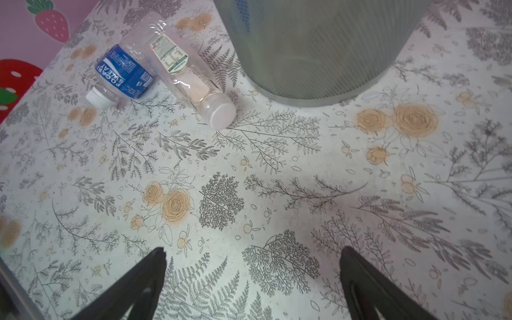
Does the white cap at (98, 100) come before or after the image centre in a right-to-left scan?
after

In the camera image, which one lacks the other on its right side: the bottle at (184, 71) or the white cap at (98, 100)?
the bottle

